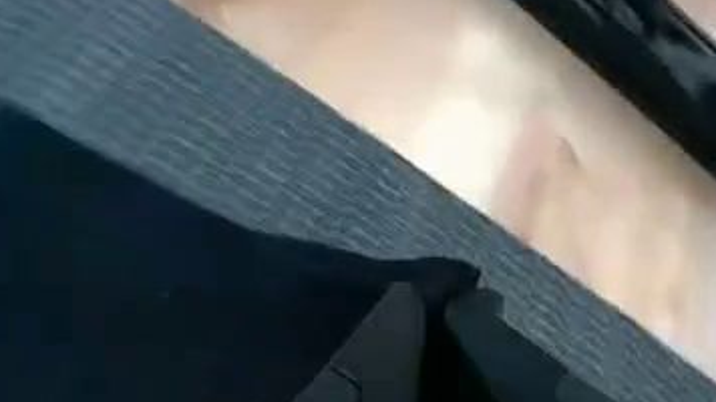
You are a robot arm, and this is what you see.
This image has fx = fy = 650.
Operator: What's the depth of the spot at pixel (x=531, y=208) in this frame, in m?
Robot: Approx. 0.25 m
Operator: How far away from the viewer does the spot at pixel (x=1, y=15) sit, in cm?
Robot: Approx. 18 cm
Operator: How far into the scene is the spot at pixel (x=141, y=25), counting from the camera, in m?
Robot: Approx. 0.20 m
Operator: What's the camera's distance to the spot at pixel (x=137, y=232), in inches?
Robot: Approx. 7 in
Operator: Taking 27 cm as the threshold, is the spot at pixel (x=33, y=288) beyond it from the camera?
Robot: No
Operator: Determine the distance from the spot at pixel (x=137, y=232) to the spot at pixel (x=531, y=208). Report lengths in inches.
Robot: Approx. 6 in
